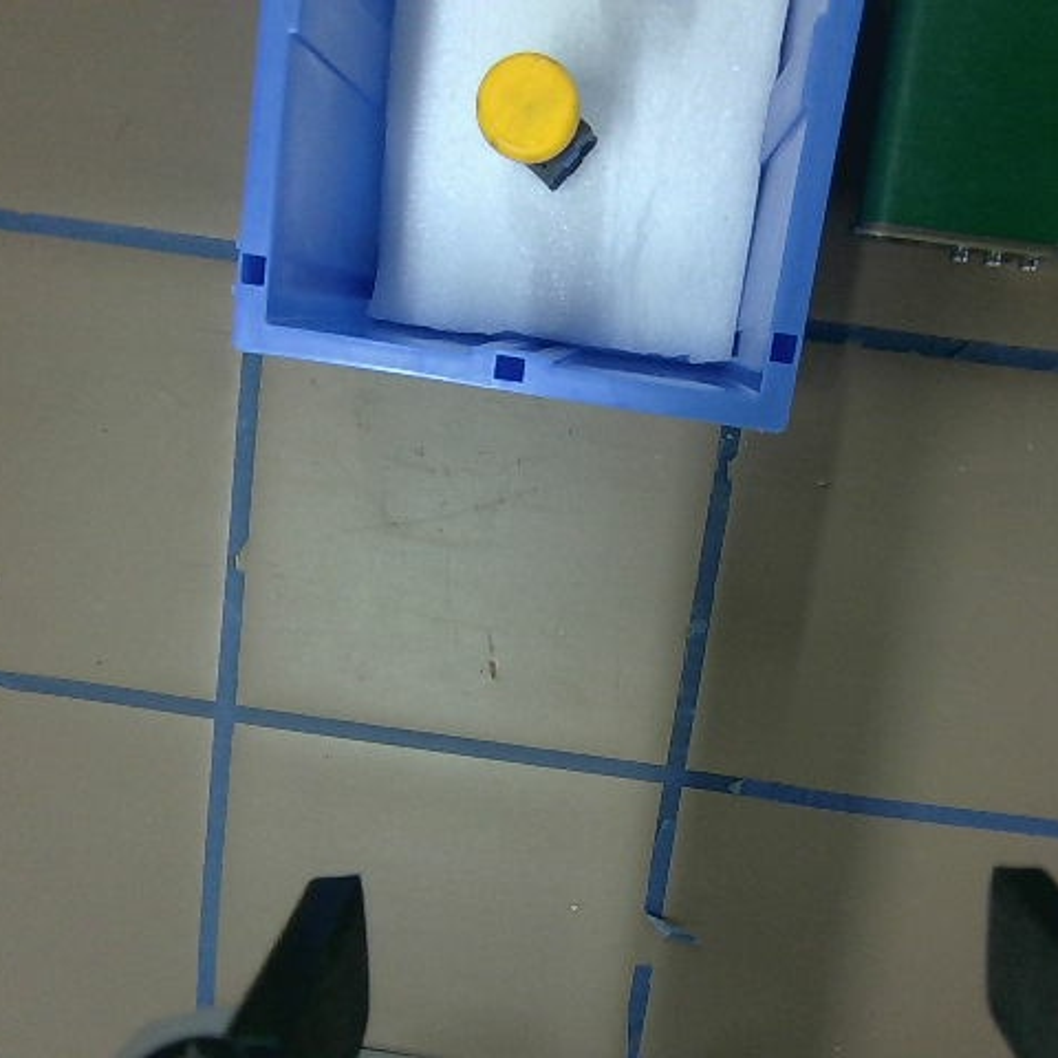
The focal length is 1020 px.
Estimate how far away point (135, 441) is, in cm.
52.0
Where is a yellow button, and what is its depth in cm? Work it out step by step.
Location: (527, 98)
Edges: (527, 54), (527, 162)
Apparent span = 162 − 54 = 108 px
True span ≈ 3.8 cm
Depth = focal length × true span / apparent span = 1020 × 3.8 / 108 = 35.9 cm
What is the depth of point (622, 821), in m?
0.548
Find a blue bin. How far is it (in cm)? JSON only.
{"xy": [322, 65], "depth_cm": 38.1}
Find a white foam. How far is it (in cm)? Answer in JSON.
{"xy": [624, 258], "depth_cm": 46.0}
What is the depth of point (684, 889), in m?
0.555
